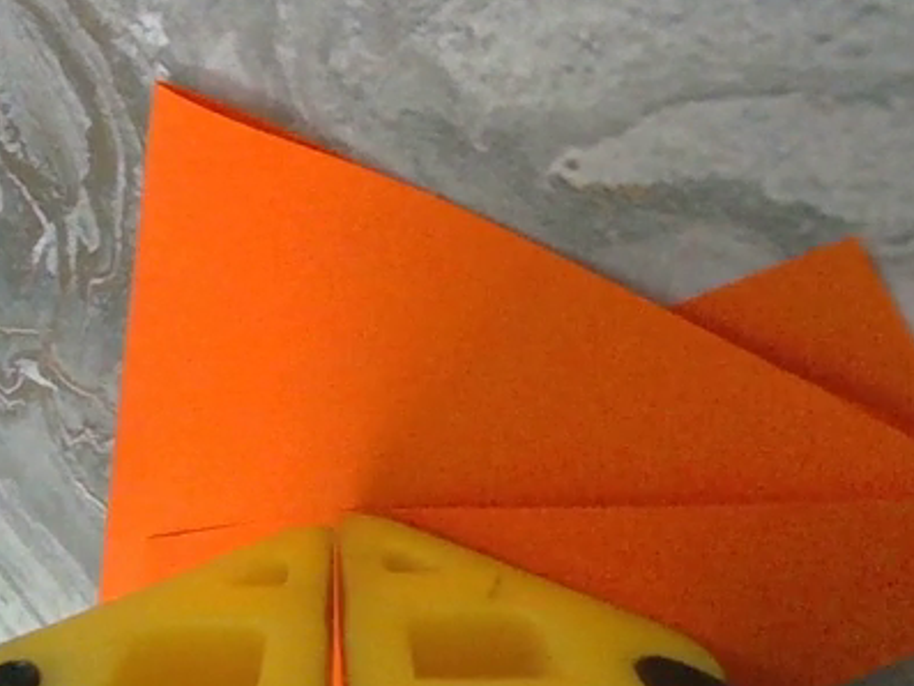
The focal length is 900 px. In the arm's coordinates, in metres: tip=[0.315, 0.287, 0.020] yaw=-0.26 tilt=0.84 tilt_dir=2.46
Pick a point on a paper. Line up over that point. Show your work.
Paper: at (730, 466)
Spot straight below the gripper: (362, 551)
Gap right in the picture ≈ 0.038 m
Gap up in the picture ≈ 0.020 m
Picture right, in the arm's axes = (cos(yaw), sin(yaw)) = (cos(-0.26), sin(-0.26)) = (0.966, -0.257)
Picture up, in the arm's axes = (-sin(yaw), cos(yaw)) = (0.257, 0.966)
Move = gap right × picture right + gap up × picture up = 0.038 × (0.966, -0.257) + 0.020 × (0.257, 0.966) = (0.042, 0.010) m
New position = tip + move = (0.315, 0.287) + (0.042, 0.010) = (0.357, 0.297) m
Length of the move = √(0.042² + 0.010²) = 0.043 m
Already lined up (within 0.02 m)? 0.043 ≥ 0.02, so no
